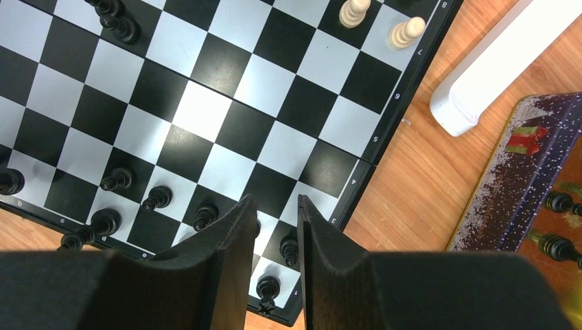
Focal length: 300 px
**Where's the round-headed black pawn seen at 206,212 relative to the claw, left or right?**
left

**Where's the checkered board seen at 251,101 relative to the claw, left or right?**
left

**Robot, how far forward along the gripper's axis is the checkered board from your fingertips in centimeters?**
approx. 8 cm

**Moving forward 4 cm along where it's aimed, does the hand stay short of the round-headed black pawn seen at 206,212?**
no

